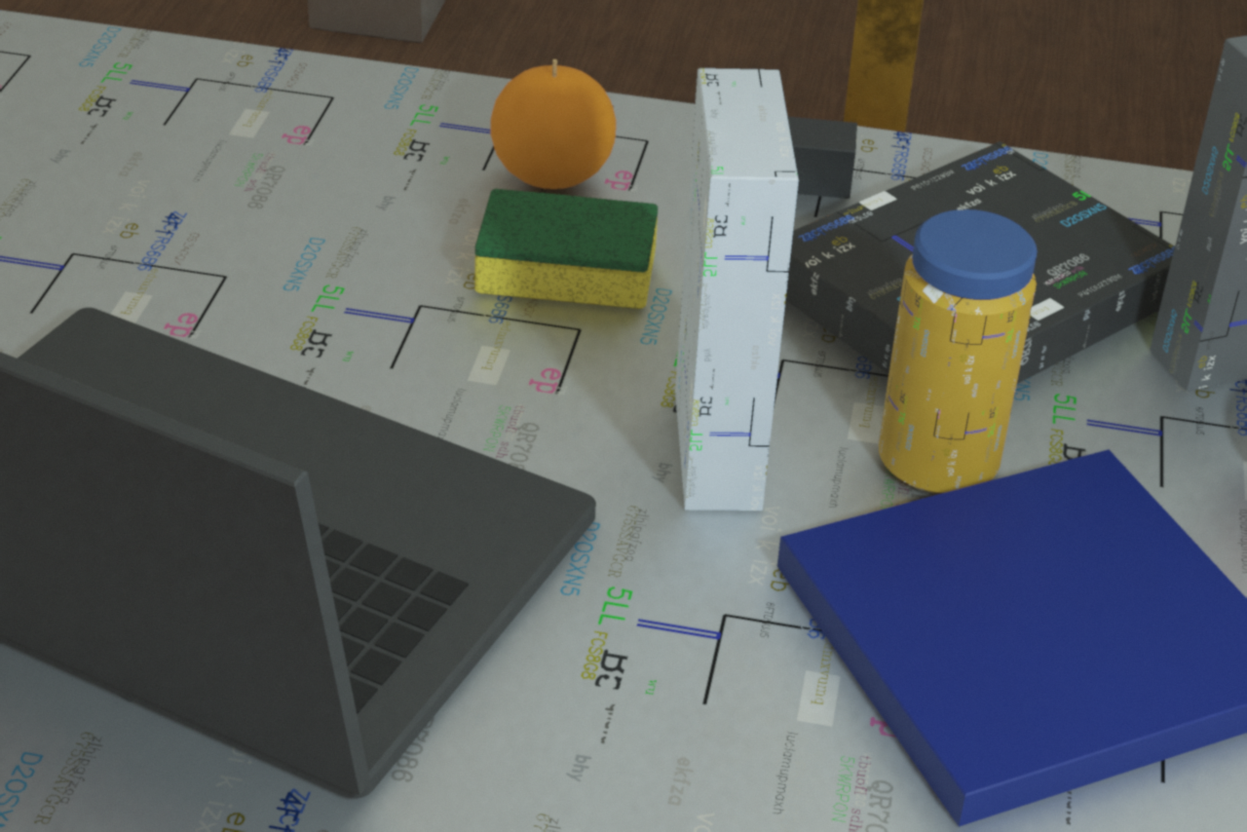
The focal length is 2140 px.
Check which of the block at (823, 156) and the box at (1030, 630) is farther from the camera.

The block, by depth.

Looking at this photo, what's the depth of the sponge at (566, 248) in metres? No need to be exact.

The sponge at (566, 248) sits about 1.15 meters away.

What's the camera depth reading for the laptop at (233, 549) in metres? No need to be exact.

Somewhere near 0.79 meters.

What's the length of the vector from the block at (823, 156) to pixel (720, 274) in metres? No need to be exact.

Estimated: 0.32 meters.

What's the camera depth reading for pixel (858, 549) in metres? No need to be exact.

Its depth is about 0.99 meters.

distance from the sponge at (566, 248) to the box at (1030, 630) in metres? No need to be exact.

It's about 0.35 meters.

